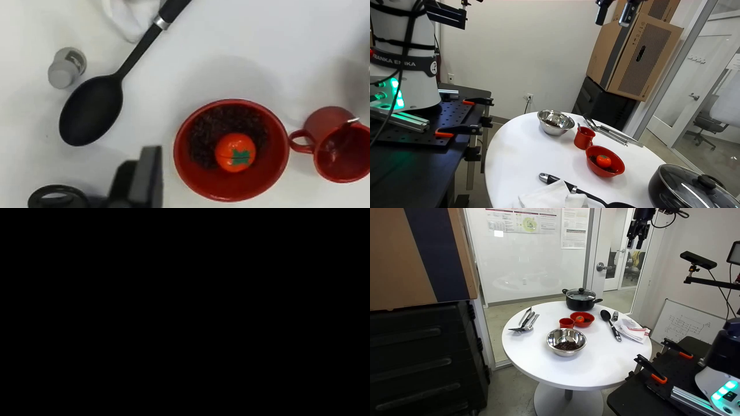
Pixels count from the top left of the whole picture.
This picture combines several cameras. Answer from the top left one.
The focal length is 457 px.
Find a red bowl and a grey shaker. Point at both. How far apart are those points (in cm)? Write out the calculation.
Red bowl: at (231, 187), depth ~ 67.8 cm
Grey shaker: at (66, 67), depth ~ 59.6 cm
Gap in the image plane ~ 27.8 cm
Depth gap = 67.8 - 59.6 = 8.2 cm
Distance = sqrt(gap in the image plane**2 + depth gap**2) = sqrt(27.8**2 + 8.2**2) = 29.0 cm
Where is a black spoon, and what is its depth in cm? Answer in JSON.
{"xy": [91, 111], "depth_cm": 64.2}
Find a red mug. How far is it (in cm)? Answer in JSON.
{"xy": [330, 124], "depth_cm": 65.0}
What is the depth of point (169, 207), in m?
0.742
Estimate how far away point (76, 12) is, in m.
0.625
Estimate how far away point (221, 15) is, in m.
0.625
